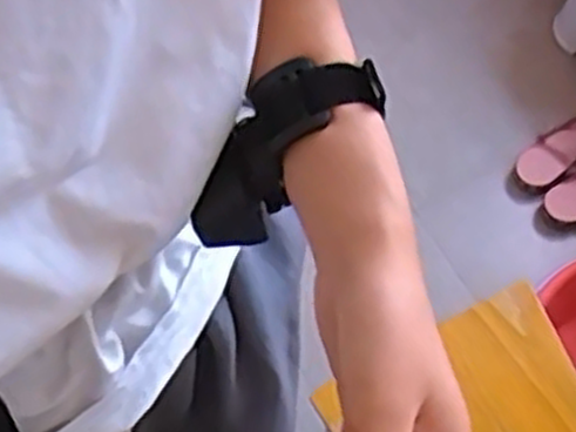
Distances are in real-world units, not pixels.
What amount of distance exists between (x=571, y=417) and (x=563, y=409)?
1.4 centimetres

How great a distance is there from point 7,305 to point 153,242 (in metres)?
0.06

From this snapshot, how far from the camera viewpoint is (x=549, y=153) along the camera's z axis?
5.011 feet

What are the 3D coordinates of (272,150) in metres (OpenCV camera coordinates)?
(-0.006, -0.028, 0.392)

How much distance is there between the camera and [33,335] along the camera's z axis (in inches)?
15.46

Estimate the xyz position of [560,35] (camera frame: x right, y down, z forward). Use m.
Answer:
(0.514, -0.342, 1.672)

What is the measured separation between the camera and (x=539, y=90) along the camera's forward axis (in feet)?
5.37

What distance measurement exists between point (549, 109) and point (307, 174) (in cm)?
131.7

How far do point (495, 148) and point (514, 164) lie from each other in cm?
5.6

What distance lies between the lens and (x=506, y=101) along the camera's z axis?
162.9cm

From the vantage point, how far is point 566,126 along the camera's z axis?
1555 mm

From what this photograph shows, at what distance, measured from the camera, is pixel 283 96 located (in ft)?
1.27

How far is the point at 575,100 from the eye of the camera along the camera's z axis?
1.61 m

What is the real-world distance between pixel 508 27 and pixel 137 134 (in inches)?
57.21

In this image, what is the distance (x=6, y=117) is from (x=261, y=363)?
39.8cm

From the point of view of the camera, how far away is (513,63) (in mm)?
1673

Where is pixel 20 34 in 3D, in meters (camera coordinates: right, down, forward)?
(-0.082, -0.057, 0.300)

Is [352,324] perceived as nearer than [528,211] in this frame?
Yes

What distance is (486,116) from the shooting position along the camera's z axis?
1607 mm
